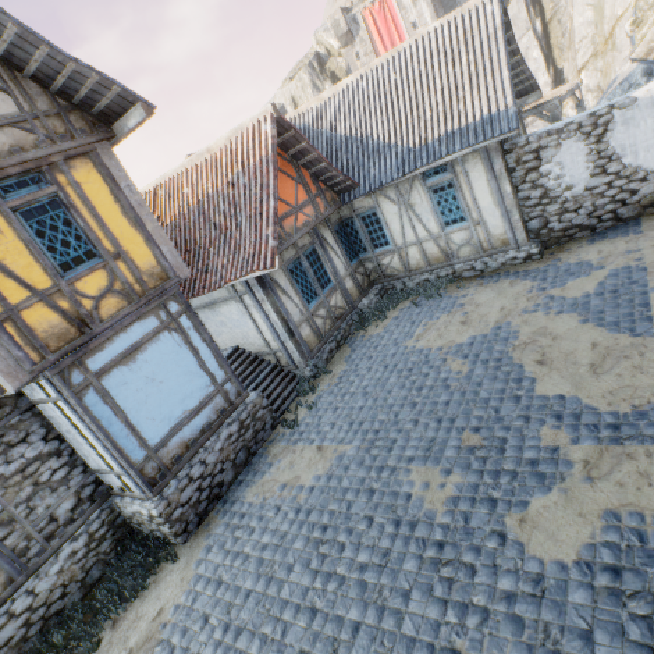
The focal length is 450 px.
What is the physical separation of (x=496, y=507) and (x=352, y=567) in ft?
7.06

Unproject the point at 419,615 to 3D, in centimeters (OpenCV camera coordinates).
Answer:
(109, 340, 517)

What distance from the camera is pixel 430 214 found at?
42.0 ft

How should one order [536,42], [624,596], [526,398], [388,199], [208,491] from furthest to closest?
[536,42] → [388,199] → [208,491] → [526,398] → [624,596]

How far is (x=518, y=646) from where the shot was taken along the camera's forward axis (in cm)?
443

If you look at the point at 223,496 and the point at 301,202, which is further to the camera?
the point at 301,202

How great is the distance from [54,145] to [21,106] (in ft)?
2.34

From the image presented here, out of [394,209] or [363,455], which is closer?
[363,455]

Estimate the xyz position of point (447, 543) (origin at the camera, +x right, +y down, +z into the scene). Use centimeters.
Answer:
(160, 286, 582)

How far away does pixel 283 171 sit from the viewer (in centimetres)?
1154

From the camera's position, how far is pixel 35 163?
7.75 m

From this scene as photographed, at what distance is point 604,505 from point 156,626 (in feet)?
22.0

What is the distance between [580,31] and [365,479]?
35.0 m

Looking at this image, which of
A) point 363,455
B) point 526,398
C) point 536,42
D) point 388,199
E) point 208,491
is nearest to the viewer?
point 526,398

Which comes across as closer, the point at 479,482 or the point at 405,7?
the point at 479,482

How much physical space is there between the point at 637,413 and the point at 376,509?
4.04m

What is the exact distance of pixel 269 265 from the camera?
32.1 ft

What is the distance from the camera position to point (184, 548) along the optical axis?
829 centimetres

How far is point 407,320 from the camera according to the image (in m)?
12.4

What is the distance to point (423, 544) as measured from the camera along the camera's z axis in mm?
5970

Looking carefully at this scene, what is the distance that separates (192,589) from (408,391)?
5.29 metres

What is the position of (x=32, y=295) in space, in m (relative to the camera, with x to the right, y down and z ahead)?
(-4.83, -0.51, 7.45)

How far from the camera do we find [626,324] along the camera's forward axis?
7902 millimetres
